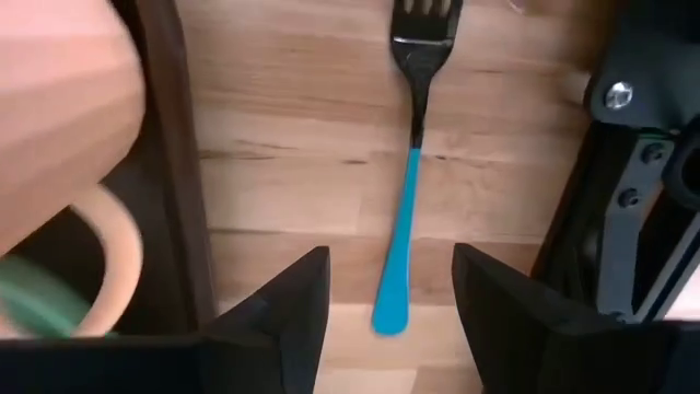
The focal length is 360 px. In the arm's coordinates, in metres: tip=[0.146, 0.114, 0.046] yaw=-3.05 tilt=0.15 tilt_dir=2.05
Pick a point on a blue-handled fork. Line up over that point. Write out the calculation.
Blue-handled fork: pixel (404, 252)
Where the gripper would land: (373, 175)
Offset right in the image ≈ 0.015 m
Offset up in the image ≈ -0.040 m
Image right, in the arm's axes = (cos(yaw), sin(yaw)) = (cos(-3.05), sin(-3.05)) = (-0.996, -0.091)
Image up, in the arm's axes = (-sin(yaw), cos(yaw)) = (0.091, -0.996)
Move = offset right × image right + offset up × image up = 0.015 × (-0.996, -0.091) + (-0.040) × (0.091, -0.996) = (-0.019, 0.038) m
Target = tip + move = (0.146, 0.114) + (-0.019, 0.038) = (0.127, 0.152) m
Length of the move = √((-0.019)² + 0.038²) = 0.042 m
Lined up before moving (within 0.02 m)? 0.042 ≥ 0.02, so no
